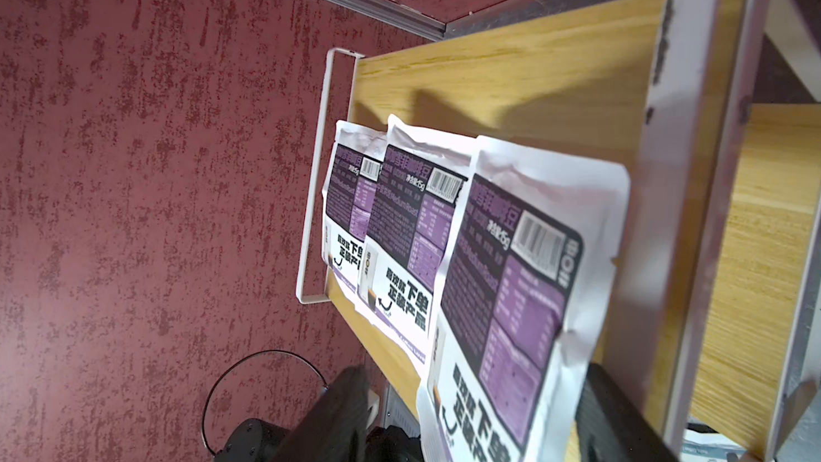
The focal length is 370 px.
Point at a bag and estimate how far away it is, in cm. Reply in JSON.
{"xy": [422, 186], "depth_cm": 19.7}
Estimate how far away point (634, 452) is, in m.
0.07
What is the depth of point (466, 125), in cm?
19.5
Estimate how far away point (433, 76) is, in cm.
22.7
